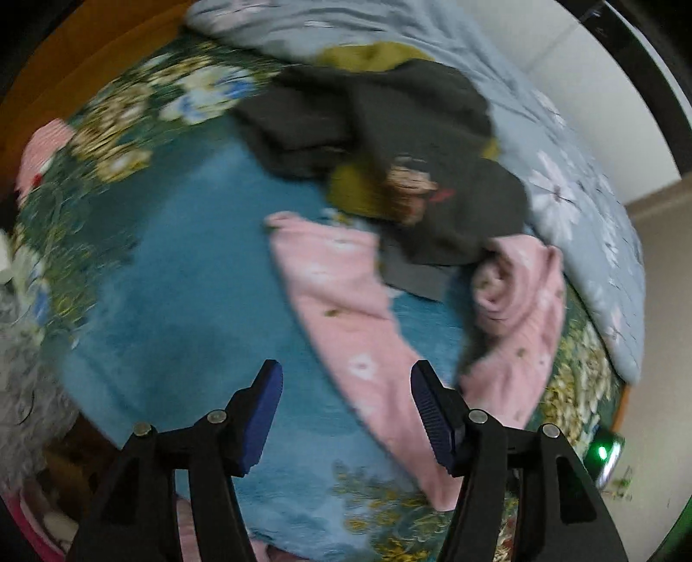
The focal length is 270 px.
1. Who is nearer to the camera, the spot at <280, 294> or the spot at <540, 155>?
The spot at <280, 294>.
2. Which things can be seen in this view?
A teal floral bedspread, a light blue-grey floral cover, a pink flowered garment, dark grey and olive-yellow clothing, black gripper fingers and a small green light.
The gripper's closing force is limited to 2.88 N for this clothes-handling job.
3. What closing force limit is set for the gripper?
The closing force limit is 2.88 N.
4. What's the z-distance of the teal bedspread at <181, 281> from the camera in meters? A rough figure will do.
0.33 m.
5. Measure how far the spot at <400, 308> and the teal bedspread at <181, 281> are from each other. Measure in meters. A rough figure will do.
0.32 m.
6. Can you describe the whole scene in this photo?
A bed is covered with a blue-teal bedspread that has a floral border, and a pink garment with white flowers lies spread across it. Dark grey and olive-yellow clothing is heaped near a light blue-grey floral cover along the far side. Two black gripper fingers reach in from the bottom edge.
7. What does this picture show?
It shows a robot gripper or hand-held gripper above a bed with pink, dark grey and olive-yellow fabric items lying on a teal floral cover.
